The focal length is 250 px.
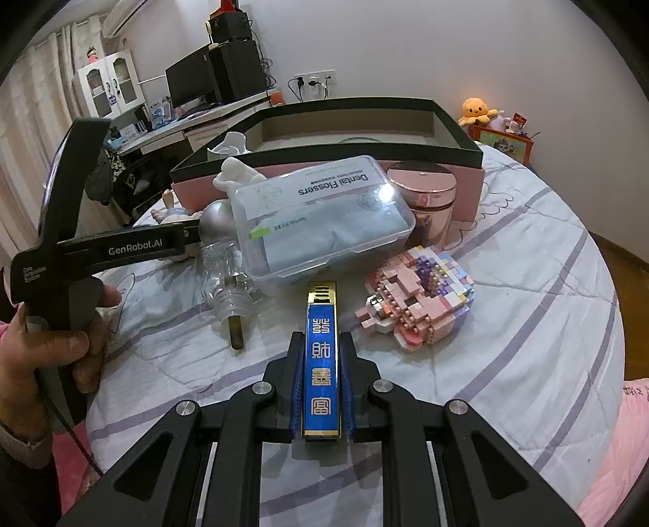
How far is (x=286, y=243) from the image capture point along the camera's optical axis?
117mm

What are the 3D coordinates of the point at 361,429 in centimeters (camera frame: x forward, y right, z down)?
(6.1, 1.2, 4.3)

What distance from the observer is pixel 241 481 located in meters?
0.039

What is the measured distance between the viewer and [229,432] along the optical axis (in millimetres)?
54

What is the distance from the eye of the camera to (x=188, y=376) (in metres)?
0.120

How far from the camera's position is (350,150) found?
158 mm

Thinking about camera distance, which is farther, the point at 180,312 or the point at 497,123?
the point at 497,123

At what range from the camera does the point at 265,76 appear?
1117 mm

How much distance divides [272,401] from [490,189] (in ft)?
0.843

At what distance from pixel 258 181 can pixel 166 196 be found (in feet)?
0.407

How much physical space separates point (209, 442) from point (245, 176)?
0.152 meters

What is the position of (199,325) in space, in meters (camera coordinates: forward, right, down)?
(0.144, -0.075, 0.030)

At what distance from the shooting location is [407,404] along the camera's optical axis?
0.210ft

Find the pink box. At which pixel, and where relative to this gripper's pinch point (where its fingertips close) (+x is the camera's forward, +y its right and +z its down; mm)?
(467, 191), offset (24, 108, -101)

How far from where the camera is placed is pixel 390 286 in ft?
0.393

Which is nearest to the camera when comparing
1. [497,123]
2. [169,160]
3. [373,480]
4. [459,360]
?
[373,480]

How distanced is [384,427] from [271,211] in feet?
0.348

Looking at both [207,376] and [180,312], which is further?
[180,312]
